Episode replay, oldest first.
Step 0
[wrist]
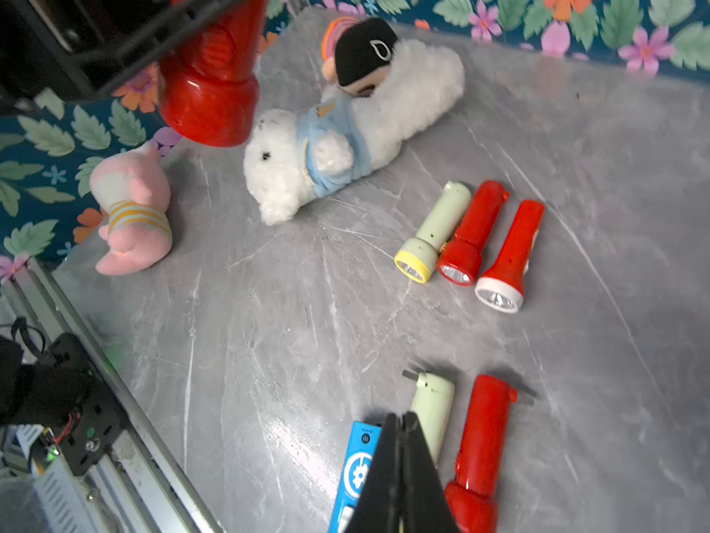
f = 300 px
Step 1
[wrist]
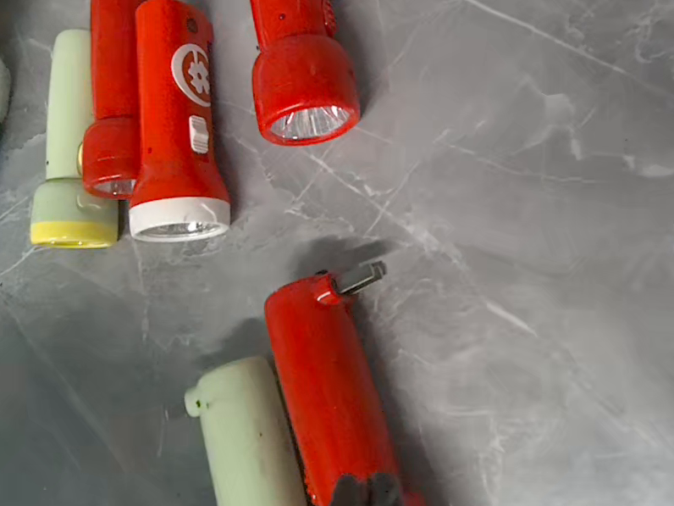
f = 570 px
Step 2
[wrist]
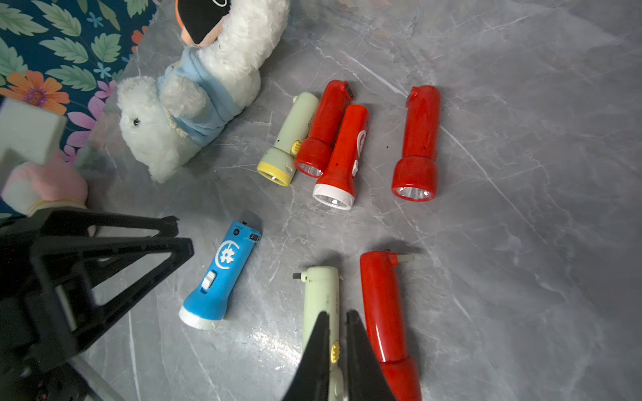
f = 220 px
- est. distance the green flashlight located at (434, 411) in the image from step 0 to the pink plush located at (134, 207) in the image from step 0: 0.484 m
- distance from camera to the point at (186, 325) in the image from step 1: 0.322 m
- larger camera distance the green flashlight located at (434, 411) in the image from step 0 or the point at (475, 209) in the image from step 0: the point at (475, 209) in the image from step 0
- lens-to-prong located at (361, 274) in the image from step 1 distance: 0.244 m
